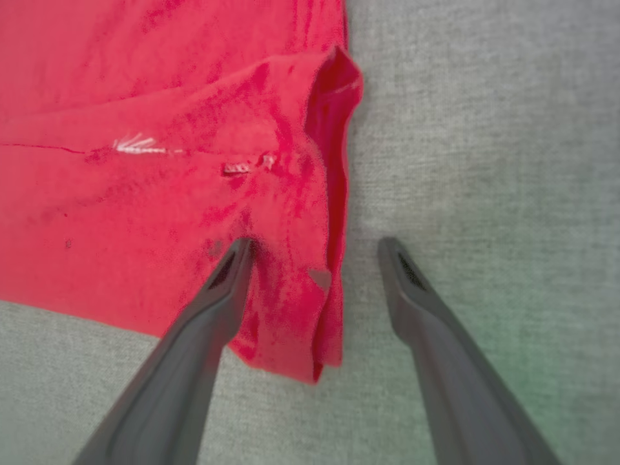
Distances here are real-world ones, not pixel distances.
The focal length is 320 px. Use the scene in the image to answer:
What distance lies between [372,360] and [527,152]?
0.075 metres

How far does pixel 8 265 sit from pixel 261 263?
150 millimetres

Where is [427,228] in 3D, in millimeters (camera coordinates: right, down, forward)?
(35, -1, 93)

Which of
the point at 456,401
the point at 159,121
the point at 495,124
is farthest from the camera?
the point at 159,121

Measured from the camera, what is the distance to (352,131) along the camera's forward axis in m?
0.098

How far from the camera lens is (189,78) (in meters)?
0.116

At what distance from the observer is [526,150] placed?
3.31 inches

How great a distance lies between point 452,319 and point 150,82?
5.26 inches

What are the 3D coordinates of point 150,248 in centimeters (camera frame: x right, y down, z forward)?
(-6.3, 0.6, 12.5)

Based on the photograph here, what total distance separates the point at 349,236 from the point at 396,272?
0.021 meters

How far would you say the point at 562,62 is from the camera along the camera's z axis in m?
0.081

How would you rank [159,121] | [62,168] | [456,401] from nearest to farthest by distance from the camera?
[456,401] → [159,121] → [62,168]

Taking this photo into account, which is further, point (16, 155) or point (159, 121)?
point (16, 155)

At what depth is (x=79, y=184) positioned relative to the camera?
135 millimetres

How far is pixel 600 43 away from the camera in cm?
7.8

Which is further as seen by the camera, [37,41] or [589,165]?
[37,41]

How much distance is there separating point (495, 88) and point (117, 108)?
136 millimetres

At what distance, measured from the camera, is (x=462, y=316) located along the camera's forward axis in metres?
0.091

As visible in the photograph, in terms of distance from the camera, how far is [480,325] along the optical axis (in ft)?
0.294

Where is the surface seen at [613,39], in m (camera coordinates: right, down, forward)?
(0.079, -0.050, 0.077)

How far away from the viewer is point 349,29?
9.8 cm

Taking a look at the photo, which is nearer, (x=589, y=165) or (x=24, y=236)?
(x=589, y=165)

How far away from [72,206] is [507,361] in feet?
0.578
